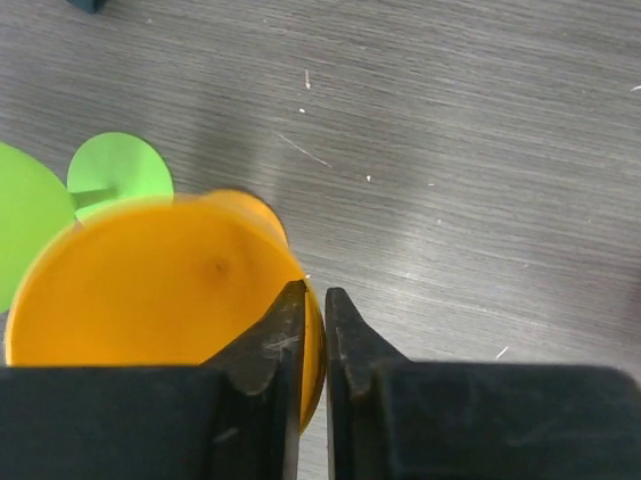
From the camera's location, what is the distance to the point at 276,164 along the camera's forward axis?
10.76 inches

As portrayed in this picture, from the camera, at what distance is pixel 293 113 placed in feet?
0.870

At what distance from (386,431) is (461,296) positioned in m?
0.257

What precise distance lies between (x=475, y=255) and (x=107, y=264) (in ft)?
0.693

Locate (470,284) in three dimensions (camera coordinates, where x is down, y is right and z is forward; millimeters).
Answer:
(28, 92, 274)

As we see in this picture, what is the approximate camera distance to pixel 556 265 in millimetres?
264

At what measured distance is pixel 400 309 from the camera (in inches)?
11.16

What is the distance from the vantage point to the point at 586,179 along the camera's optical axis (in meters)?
0.251

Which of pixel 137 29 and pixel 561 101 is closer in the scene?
pixel 561 101

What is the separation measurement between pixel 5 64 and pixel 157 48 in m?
0.105

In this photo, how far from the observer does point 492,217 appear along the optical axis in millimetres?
263

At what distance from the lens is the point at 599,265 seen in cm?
26.1

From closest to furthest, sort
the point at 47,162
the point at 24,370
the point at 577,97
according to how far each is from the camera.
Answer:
the point at 24,370 < the point at 577,97 < the point at 47,162

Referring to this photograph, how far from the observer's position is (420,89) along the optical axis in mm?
253

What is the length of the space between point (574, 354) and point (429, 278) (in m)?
0.102

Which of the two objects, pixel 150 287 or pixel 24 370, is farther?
pixel 150 287

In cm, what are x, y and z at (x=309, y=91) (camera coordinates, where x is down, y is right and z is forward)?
(-8.7, -0.7, 26.1)

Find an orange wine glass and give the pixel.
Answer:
(149, 286)
